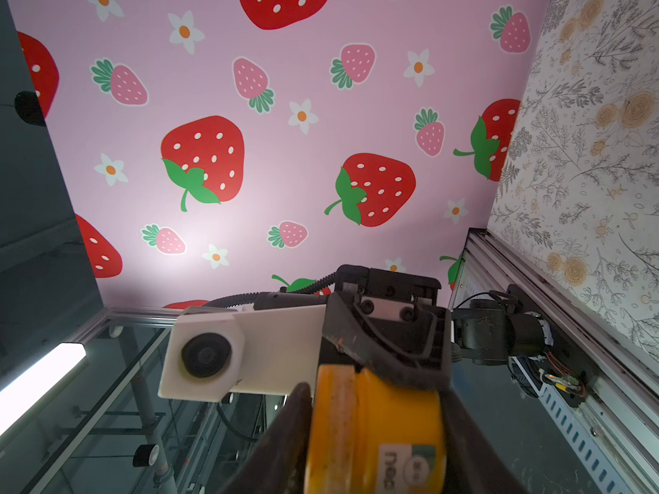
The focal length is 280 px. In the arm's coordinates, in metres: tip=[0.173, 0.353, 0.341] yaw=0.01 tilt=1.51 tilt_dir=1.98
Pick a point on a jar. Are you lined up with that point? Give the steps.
Jar: pixel (391, 427)
Spot straight below the gripper: right of the picture
Gap right in the picture ≈ 0.023 m (as if seen from straight overhead; perspective puts the point's pixel left of the landing spot)
Gap up in the picture ≈ -0.011 m
Picture right, in the arm's axes = (cos(yaw), sin(yaw)) = (cos(0.01), sin(0.01)) = (1.000, 0.010)
Picture up, in the arm's axes = (-sin(yaw), cos(yaw)) = (-0.010, 1.000)
Move = gap right × picture right + gap up × picture up = 0.023 × (1.000, 0.010) + (-0.011) × (-0.010, 1.000) = (0.023, -0.011) m
New position = tip + move = (0.173, 0.353) + (0.023, -0.011) = (0.196, 0.342) m
Distance to move = √(0.023² + (-0.011)²) = 0.025 m
Lined up (within 0.02 m)? 0.025 ≥ 0.02, so no
